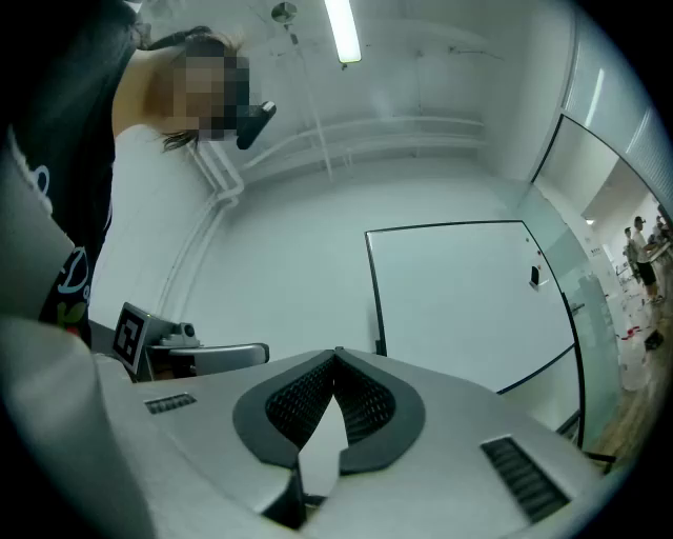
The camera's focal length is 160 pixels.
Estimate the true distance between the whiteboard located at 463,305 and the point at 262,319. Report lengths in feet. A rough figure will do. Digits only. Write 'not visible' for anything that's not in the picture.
4
